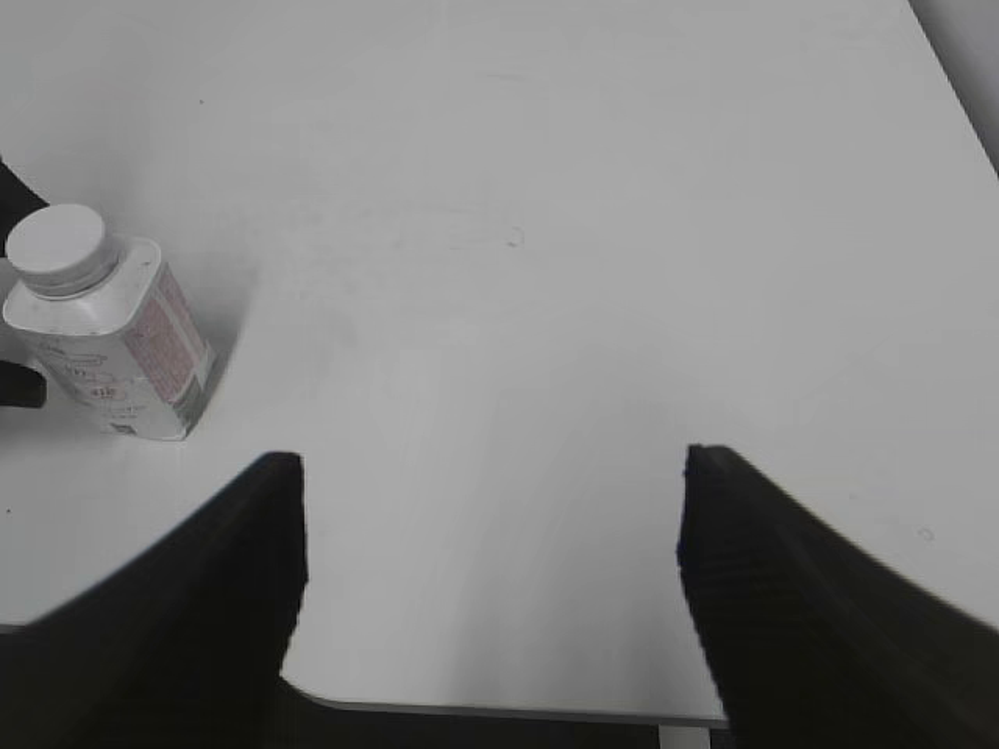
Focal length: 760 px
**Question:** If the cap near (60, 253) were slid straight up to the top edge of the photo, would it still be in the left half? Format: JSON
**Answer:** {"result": "yes"}

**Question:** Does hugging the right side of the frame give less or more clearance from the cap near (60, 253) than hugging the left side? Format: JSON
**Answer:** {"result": "more"}

